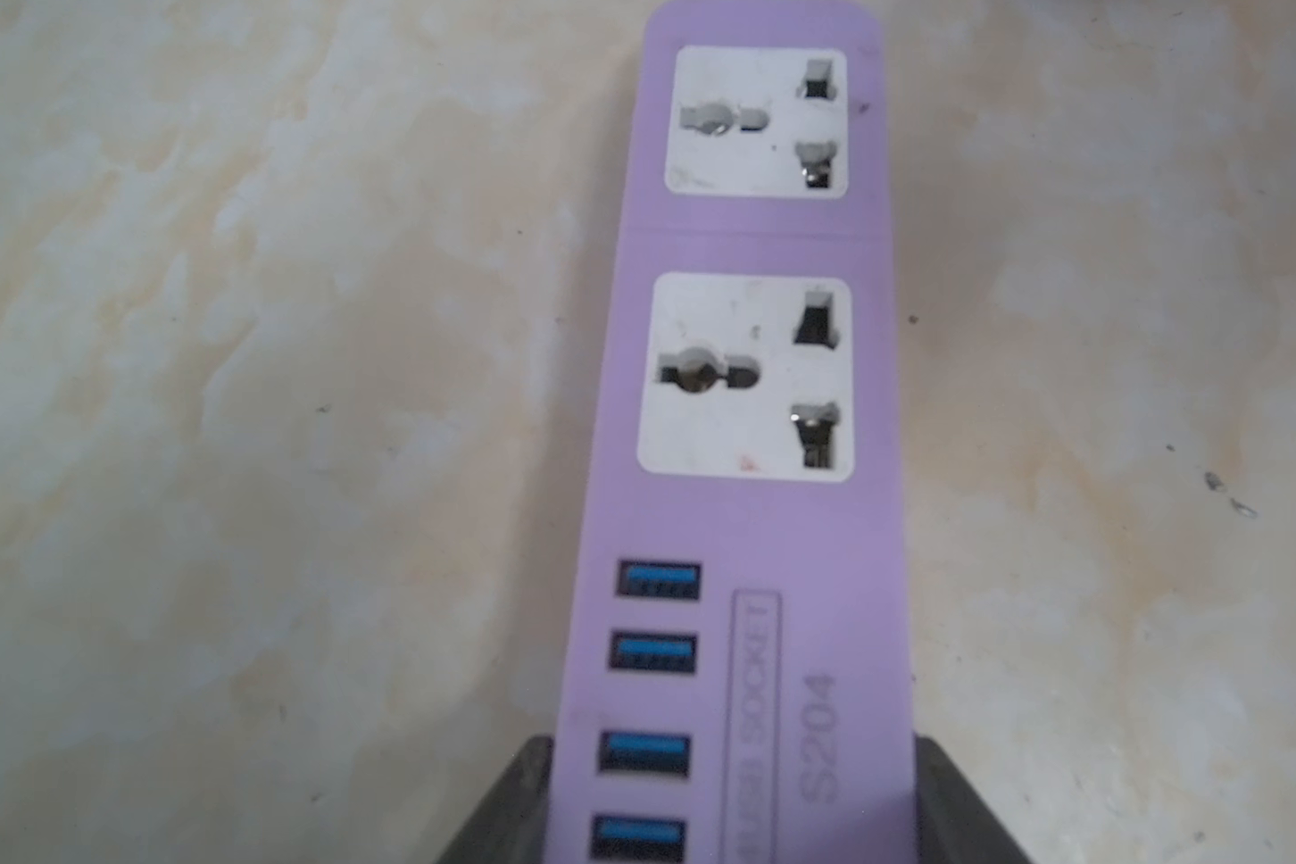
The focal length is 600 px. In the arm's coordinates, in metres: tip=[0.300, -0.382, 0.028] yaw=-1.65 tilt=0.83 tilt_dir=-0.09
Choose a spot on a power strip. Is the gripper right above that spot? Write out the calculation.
Power strip: pixel (735, 776)
Where the gripper would land: (699, 731)
Error right in the image ≈ 0.005 m
Error up in the image ≈ -0.003 m
Image right, in the arm's axes = (cos(yaw), sin(yaw)) = (cos(-1.65), sin(-1.65)) = (-0.079, -0.997)
Image up, in the arm's axes = (-sin(yaw), cos(yaw)) = (0.997, -0.079)
Move = error right · image right + error up · image up = 0.005 · (-0.079, -0.997) + (-0.003) · (0.997, -0.079) = (-0.003, -0.005) m
Goal = tip + move = (0.300, -0.382) + (-0.003, -0.005) = (0.297, -0.387) m
Length of the move = √((-0.003)² + (-0.005)²) = 0.006 m
Lined up (within 0.02 m)? 0.006 < 0.02, so yes
